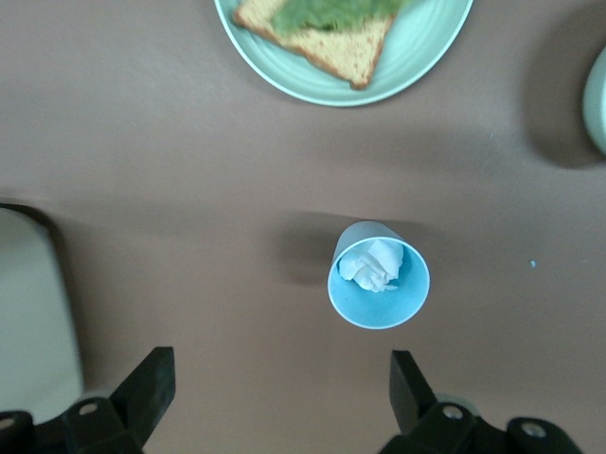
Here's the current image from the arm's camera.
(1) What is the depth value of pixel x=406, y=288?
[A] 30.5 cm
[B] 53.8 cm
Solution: [A] 30.5 cm
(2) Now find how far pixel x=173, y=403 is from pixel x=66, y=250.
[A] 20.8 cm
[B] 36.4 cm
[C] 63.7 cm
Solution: [A] 20.8 cm
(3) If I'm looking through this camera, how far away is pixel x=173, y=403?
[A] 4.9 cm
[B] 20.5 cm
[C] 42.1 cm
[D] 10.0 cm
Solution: [C] 42.1 cm
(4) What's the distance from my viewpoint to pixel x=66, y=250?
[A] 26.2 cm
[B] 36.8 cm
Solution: [B] 36.8 cm
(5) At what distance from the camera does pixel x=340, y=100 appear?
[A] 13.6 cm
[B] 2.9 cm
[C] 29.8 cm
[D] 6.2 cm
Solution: [C] 29.8 cm
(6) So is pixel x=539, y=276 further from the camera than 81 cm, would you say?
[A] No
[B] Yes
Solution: [A] No
